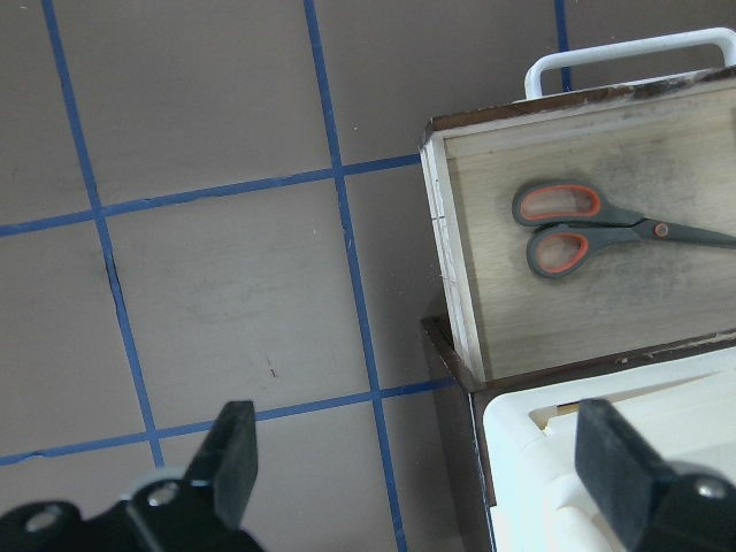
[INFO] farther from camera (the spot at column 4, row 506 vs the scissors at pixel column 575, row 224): The spot at column 4, row 506.
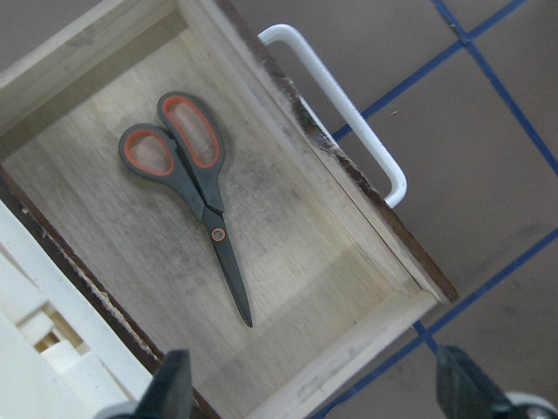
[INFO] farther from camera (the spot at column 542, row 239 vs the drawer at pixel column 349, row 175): The spot at column 542, row 239.
